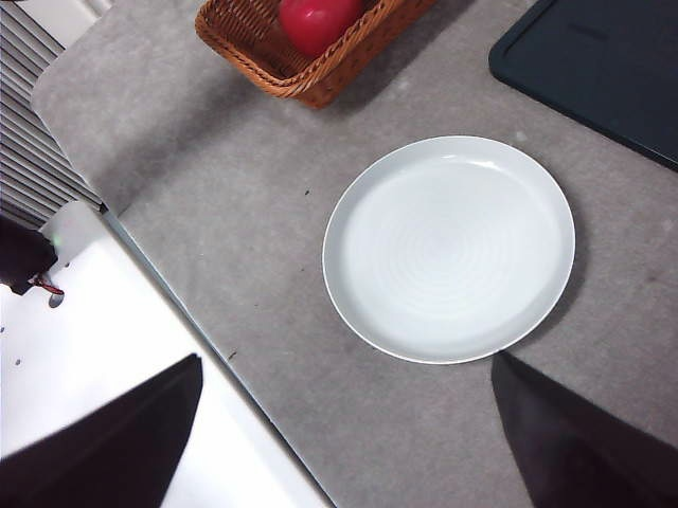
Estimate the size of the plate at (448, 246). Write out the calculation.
Real size ≈ 18.4 cm
Edge pixels: (323, 250), (573, 250)
Size in pixels = 573 - 323 = 250 px
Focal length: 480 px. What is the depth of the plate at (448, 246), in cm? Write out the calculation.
Depth = focal length × real size / size in pixels = 480 × 18.4 / 250 = 35.3 cm
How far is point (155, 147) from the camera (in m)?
0.535
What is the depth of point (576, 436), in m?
0.084
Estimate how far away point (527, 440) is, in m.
0.102
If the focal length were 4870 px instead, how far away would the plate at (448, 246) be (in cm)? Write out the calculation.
Depth = focal length × real size / size in pixels = 4870 × 18.4 / 250 = 358.4 cm
